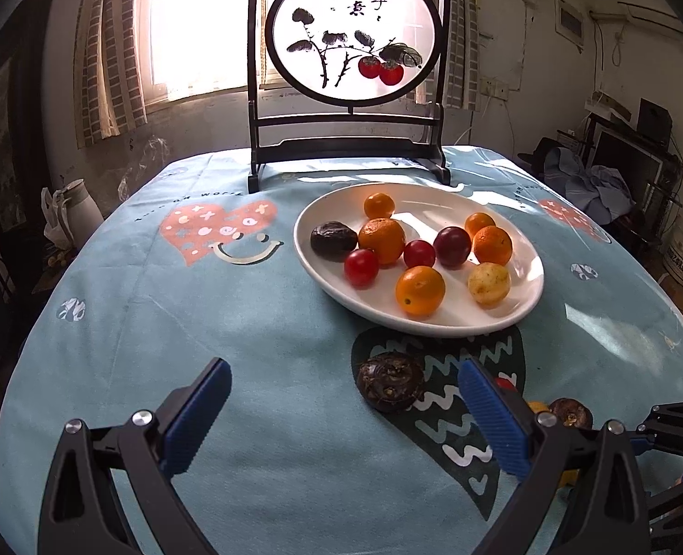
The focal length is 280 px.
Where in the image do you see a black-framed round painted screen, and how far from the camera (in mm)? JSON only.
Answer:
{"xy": [349, 42], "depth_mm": 359}

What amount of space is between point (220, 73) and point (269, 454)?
1.15 meters

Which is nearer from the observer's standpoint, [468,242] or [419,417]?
[419,417]

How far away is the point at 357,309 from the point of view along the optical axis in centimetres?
19.1

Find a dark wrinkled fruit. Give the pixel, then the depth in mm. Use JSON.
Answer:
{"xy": [390, 381], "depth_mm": 166}

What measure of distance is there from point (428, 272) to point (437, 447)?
127 millimetres

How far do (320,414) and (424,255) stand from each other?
16.3cm

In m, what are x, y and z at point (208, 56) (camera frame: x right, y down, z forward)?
(-0.502, -0.829, 0.727)

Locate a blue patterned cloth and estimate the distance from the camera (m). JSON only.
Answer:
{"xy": [160, 309], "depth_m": 0.216}

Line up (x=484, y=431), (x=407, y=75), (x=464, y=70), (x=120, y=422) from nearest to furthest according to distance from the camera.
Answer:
(x=484, y=431), (x=120, y=422), (x=407, y=75), (x=464, y=70)

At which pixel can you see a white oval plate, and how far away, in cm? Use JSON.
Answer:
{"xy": [526, 304], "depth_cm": 19.6}

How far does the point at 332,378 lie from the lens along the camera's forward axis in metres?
0.19

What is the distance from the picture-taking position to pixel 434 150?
1.621ft

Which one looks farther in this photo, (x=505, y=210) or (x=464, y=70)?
(x=464, y=70)

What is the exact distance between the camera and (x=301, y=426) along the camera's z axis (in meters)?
0.16

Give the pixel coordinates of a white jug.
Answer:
(74, 210)

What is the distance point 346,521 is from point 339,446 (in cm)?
4.8

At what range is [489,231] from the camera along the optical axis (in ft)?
0.85

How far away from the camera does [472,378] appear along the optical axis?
9.8 cm

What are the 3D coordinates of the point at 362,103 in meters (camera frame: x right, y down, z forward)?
(0.037, -0.306, 0.432)

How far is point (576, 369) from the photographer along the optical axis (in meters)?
0.17

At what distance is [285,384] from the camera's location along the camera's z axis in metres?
0.18
